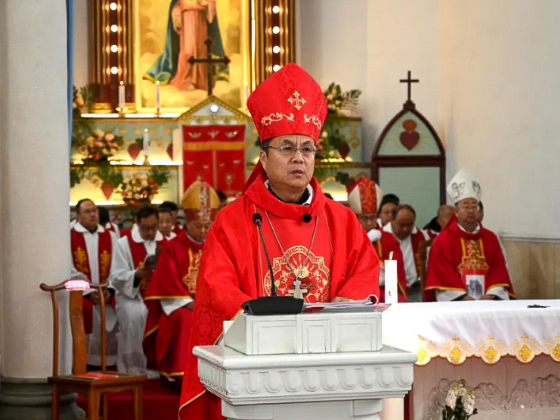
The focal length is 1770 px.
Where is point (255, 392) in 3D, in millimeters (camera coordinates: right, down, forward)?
(-60, 443, 4305)

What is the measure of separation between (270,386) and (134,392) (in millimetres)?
5853

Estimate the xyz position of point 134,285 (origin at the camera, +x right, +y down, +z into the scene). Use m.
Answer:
(-1.21, 0.63, 14.70)

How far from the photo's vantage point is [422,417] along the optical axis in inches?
354

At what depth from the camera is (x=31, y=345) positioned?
1029 cm

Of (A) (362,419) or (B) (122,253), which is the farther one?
(B) (122,253)

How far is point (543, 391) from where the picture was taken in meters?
9.36

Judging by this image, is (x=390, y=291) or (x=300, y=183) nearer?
(x=300, y=183)

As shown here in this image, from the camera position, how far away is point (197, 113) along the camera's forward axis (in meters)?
21.8

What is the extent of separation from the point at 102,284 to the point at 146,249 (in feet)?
15.4

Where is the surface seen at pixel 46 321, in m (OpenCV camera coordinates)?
(-1.36, 0.65, 10.36)

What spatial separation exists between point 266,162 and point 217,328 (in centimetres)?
73

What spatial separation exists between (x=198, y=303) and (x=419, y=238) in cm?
971

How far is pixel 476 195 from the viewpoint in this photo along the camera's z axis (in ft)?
42.5

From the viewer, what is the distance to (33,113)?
10.4 meters

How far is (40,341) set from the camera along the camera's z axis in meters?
10.3

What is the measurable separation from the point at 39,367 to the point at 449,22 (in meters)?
12.9

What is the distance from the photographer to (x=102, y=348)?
1055 centimetres

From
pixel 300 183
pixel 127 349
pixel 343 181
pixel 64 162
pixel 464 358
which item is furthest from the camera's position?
pixel 343 181

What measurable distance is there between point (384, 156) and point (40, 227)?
11302 mm

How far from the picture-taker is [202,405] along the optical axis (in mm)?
6274

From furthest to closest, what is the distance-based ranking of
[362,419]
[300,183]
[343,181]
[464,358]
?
1. [343,181]
2. [464,358]
3. [300,183]
4. [362,419]

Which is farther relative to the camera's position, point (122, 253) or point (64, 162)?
point (122, 253)
